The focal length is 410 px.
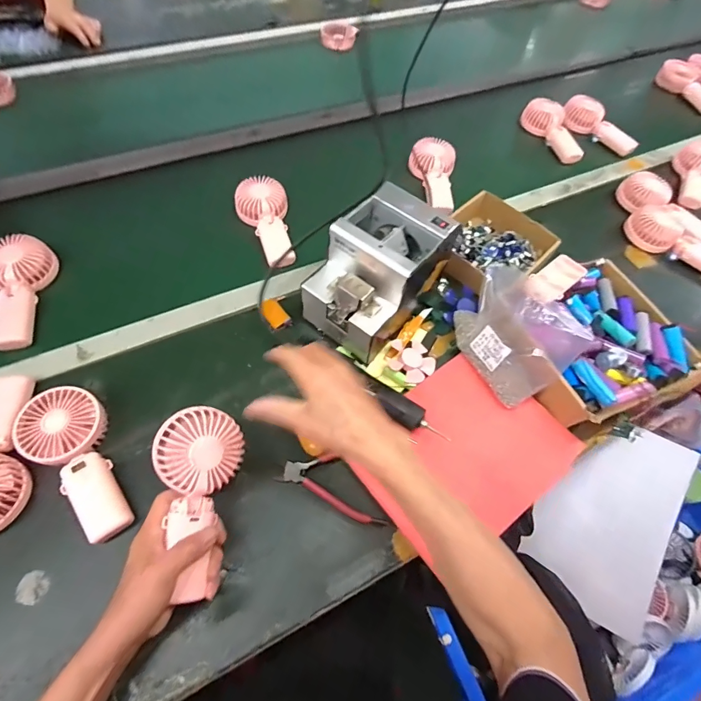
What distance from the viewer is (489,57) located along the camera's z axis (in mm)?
1280

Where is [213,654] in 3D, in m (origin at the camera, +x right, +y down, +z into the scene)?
(-0.135, 0.300, 0.401)

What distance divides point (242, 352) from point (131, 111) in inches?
31.71

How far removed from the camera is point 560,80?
1036 mm

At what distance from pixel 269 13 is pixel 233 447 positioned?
1.250m

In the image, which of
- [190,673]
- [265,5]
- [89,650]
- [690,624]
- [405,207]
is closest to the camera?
[89,650]

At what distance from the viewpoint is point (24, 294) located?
0.559 meters

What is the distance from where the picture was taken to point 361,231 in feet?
1.677

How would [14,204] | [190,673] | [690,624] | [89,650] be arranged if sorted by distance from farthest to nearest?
[14,204], [690,624], [190,673], [89,650]

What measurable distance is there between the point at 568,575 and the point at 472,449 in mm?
389

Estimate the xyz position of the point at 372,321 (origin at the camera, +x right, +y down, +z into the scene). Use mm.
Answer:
(28, -37, 528)

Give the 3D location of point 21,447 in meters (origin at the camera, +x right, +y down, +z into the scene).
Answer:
(-0.359, 0.106, 0.444)

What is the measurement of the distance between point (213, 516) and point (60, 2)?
1.260m

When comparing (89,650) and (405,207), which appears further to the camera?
(405,207)

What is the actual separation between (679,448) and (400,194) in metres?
0.604

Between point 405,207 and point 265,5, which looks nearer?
point 405,207

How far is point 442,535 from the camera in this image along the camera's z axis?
352mm

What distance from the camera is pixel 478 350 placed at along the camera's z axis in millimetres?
556

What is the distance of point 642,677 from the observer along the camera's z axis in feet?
1.877

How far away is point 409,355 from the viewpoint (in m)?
0.576

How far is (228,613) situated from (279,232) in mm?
536

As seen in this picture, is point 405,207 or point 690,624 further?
point 690,624

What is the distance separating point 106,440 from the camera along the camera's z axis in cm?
49.0
